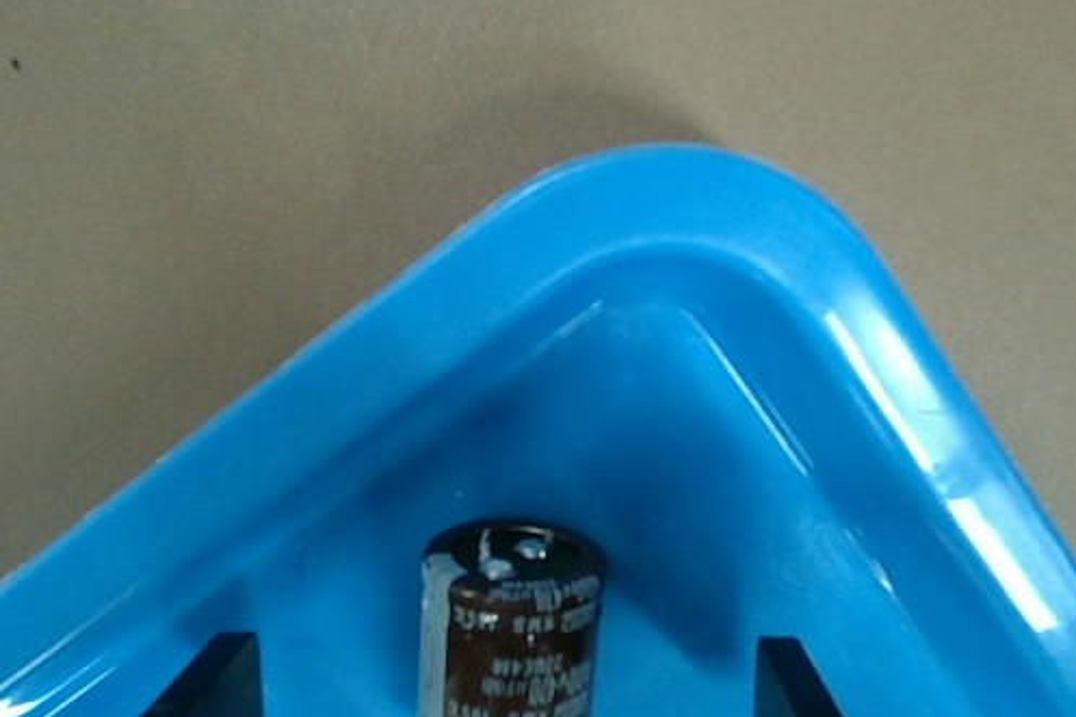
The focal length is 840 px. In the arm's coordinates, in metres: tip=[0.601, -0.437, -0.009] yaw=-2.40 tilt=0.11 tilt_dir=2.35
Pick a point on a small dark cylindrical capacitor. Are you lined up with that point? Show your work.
Small dark cylindrical capacitor: at (514, 588)
Going straight down, the gripper lands at: (508, 681)
Error right in the image ≈ 0.004 m
Error up in the image ≈ 0.036 m
Image right, in the arm's axes = (cos(yaw), sin(yaw)) = (cos(-2.40), sin(-2.40)) = (-0.737, -0.675)
Image up, in the arm's axes = (-sin(yaw), cos(yaw)) = (0.675, -0.737)
Move = error right × image right + error up × image up = 0.004 × (-0.737, -0.675) + 0.036 × (0.675, -0.737) = (0.021, -0.029) m
Goal = tip + move = (0.601, -0.437) + (0.021, -0.029) = (0.622, -0.466) m
Distance to move = √(0.021² + (-0.029)²) = 0.036 m
Lined up (within 0.02 m)? 0.036 ≥ 0.02, so no
